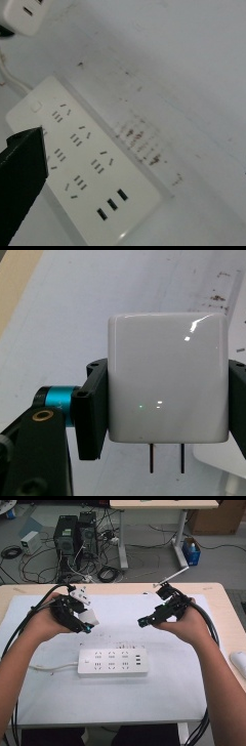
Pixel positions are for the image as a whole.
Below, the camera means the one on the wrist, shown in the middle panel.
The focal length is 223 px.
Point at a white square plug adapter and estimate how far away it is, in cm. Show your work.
Position in the image: (167, 375)
Edges: (167, 313), (167, 443)
Span in pixels = 443 − 313 = 130 px
Physical span ≈ 5.2 cm
Distance from the camera = focal length × physical span ÷ span in pixels = 223 × 5.2 ÷ 130 = 8.9 cm
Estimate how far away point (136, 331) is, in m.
0.089
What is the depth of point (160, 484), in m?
0.218
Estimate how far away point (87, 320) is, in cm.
28.5
